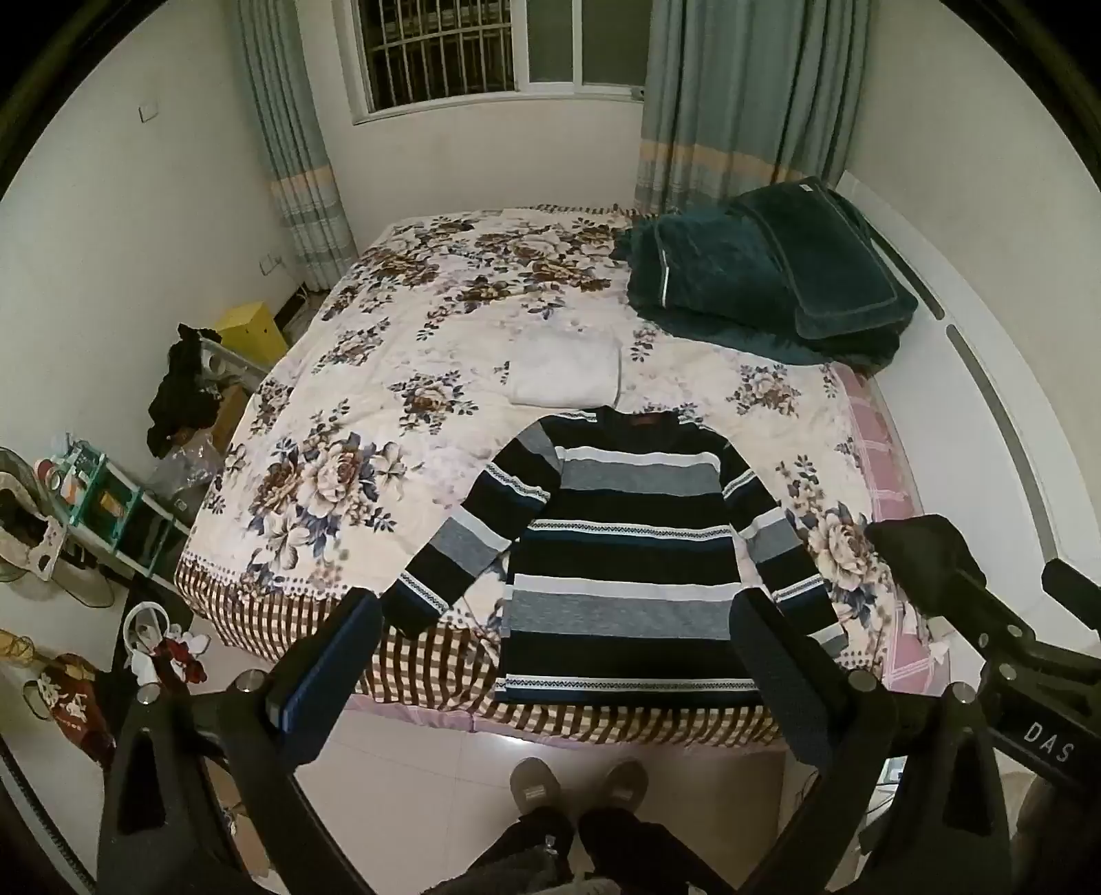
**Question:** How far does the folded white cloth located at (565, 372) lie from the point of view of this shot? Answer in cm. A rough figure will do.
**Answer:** Looks like 90 centimetres.

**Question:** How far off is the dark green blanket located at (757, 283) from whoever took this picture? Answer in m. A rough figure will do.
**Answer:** 0.95 metres from the camera.

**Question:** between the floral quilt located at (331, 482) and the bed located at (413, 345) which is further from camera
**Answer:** The more distant is the bed.

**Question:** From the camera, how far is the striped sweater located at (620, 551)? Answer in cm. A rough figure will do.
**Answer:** The camera is 72 centimetres from the striped sweater located at (620, 551).

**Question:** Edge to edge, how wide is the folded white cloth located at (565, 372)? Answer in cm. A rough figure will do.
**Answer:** About 25 centimetres, judging by the image.

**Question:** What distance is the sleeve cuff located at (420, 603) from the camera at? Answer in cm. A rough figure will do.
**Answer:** The sleeve cuff located at (420, 603) sits about 66 centimetres away.

